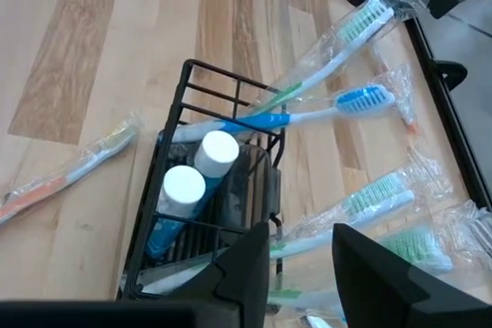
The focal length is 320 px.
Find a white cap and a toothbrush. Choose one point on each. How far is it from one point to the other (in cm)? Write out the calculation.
White cap: pixel (218, 151), depth: about 18.8 cm
Toothbrush: pixel (364, 100), depth: about 17.6 cm
Difference across the image: about 8.6 cm
Depth difference = 18.8 - 17.6 = 1.2 cm
Total distance = sqrt(difference across the image^2 + depth difference^2) = sqrt(8.6^2 + 1.2^2) = 8.7 cm
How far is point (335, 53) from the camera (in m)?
0.195
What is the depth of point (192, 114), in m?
0.318
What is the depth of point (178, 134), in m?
0.226
